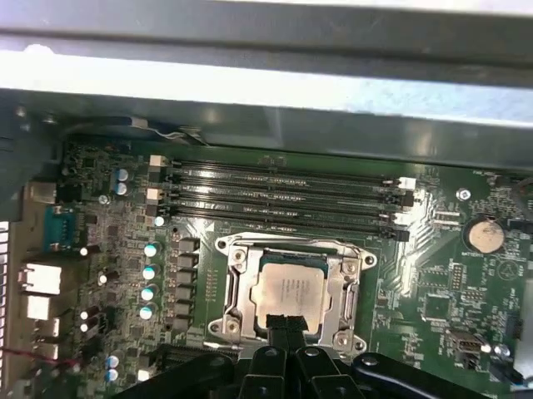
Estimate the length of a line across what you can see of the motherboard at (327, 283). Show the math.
Real span ≈ 28.6 cm
Opposite edges: (80, 266), (521, 298)
Span in the image = √((521 - 80)² + (298 - 266)²) = 442 px
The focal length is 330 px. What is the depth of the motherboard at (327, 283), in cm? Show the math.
Distance from the camera = focal length · real span / span in the image = 330 · 28.6 / 442 = 21.4 cm
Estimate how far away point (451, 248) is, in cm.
20.6
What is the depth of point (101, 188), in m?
0.222
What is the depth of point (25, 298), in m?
0.198
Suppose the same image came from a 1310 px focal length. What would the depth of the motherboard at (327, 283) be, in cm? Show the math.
Distance from the camera = focal length · real span / span in the image = 1310 · 28.6 / 442 = 84.8 cm
